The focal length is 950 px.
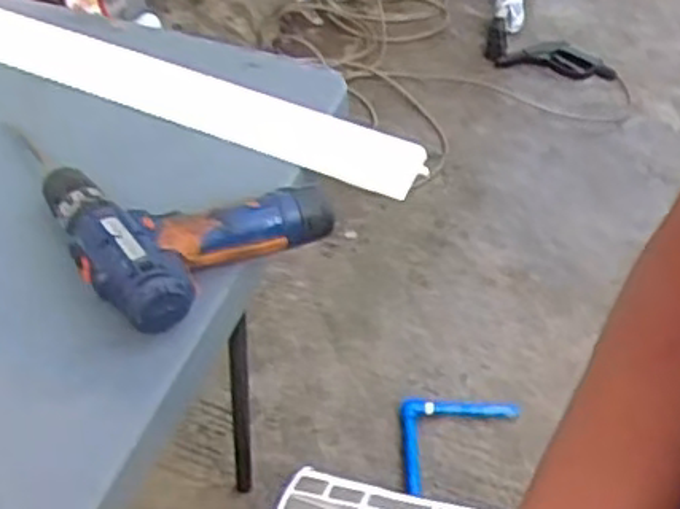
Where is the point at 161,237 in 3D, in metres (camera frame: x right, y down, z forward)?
(-0.135, -0.013, 0.725)

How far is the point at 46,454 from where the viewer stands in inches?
25.20

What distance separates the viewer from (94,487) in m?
0.622

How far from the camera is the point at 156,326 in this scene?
68.3cm

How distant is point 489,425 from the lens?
160.2 centimetres

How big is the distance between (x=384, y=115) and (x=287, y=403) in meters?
0.874

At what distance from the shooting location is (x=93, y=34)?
3.211 ft

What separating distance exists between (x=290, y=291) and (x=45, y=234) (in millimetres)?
1032

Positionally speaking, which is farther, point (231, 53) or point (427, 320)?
point (427, 320)

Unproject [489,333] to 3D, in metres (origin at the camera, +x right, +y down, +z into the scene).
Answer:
(0.284, 0.150, 1.785)

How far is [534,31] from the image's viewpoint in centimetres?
253.6

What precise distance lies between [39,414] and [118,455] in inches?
2.60

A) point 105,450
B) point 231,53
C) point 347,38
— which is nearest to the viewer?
point 105,450

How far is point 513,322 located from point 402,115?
0.645 metres

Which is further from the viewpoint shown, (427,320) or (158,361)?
(427,320)

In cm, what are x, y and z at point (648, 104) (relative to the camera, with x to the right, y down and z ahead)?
(79.3, -38.6, 239.5)

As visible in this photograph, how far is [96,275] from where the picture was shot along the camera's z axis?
2.300 ft

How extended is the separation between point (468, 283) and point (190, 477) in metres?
0.696

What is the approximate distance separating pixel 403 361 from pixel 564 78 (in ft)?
3.571

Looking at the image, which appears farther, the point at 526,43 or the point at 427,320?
the point at 526,43

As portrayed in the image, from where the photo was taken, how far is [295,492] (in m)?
1.356

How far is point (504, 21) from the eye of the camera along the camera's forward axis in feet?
8.347

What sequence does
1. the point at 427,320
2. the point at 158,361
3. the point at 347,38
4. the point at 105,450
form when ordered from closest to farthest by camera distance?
the point at 105,450 → the point at 158,361 → the point at 427,320 → the point at 347,38
